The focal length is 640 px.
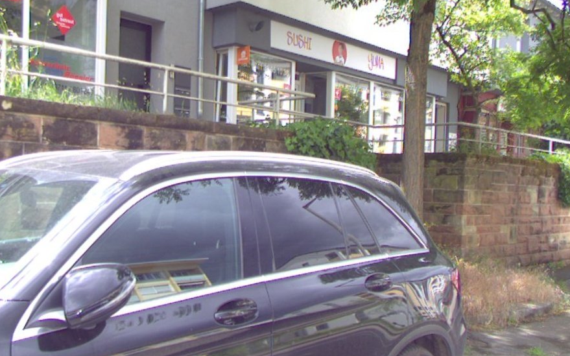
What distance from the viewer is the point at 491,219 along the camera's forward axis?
1064 centimetres

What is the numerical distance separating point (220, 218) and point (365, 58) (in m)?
13.0

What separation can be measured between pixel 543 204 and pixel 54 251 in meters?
10.5

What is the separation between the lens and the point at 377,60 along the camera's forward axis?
15.7m

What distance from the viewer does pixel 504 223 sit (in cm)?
1107

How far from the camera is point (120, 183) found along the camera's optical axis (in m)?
2.25

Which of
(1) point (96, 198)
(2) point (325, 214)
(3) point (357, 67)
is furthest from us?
(3) point (357, 67)

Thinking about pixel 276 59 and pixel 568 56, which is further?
pixel 276 59

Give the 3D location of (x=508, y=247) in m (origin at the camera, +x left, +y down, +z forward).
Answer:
(-3.52, 1.09, 11.17)

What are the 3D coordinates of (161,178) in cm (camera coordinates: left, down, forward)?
(46, 0, 231)

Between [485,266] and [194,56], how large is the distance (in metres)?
5.95

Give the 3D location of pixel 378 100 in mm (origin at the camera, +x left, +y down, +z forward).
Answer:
(-2275, -1894, 17154)

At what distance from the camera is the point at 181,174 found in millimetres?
2488

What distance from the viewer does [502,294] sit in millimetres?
7022

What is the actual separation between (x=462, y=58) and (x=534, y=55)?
4.75 ft

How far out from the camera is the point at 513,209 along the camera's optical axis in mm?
11283

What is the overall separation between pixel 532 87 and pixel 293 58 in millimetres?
4343

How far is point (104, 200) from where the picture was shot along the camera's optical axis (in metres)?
2.09

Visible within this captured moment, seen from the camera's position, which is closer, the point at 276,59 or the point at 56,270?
the point at 56,270

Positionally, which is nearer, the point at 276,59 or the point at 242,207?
the point at 242,207

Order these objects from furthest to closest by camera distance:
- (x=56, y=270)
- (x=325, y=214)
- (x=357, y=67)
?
(x=357, y=67), (x=56, y=270), (x=325, y=214)

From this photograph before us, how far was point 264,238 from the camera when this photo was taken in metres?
2.74

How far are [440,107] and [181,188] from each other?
18.6 meters
